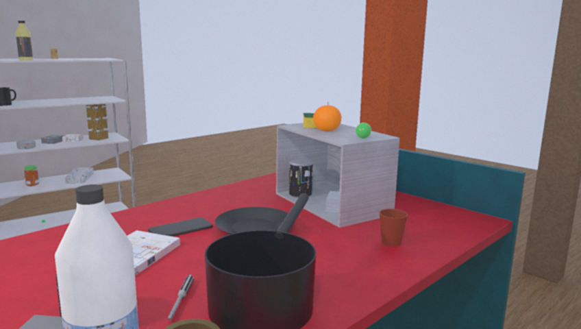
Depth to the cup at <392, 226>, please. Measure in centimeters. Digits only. 115.9
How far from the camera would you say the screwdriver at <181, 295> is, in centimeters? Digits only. 91.7
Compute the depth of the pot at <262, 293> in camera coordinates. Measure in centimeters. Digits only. 78.1
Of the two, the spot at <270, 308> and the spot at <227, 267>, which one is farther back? spot at <227, 267>
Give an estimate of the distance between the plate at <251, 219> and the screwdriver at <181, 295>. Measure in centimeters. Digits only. 43.4
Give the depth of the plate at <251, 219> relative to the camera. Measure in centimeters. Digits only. 132.9
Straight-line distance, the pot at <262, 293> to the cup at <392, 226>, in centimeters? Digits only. 48.1
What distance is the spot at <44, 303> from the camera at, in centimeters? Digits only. 90.0
